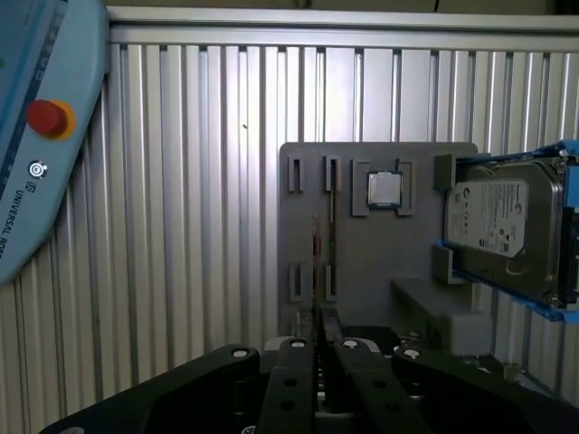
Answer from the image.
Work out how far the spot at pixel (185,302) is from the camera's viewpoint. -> approx. 381 millimeters
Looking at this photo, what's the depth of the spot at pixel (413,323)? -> approx. 383 millimeters
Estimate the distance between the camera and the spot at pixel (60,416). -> approx. 392 millimeters
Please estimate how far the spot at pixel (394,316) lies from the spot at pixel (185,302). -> approx. 225 millimeters
